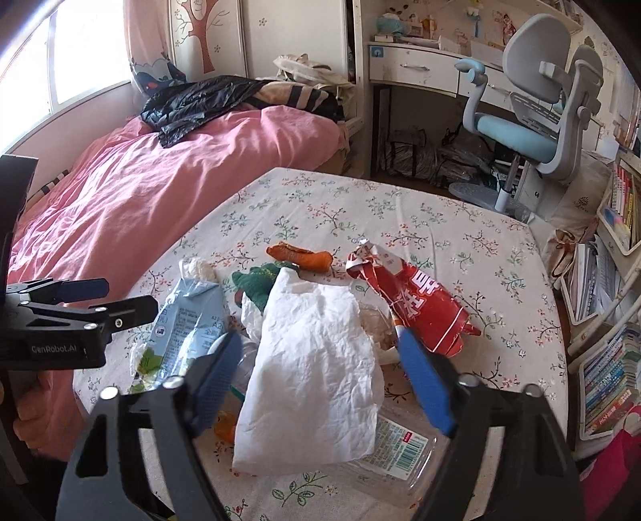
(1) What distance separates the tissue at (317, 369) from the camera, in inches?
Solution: 4.6 in
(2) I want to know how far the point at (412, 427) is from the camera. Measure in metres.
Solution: 0.101 m
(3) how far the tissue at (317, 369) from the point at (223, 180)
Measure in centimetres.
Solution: 37.8 cm
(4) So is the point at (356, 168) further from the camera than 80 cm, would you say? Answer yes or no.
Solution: Yes
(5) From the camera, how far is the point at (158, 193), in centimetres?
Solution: 32.2 cm
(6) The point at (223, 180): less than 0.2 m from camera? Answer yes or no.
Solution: No
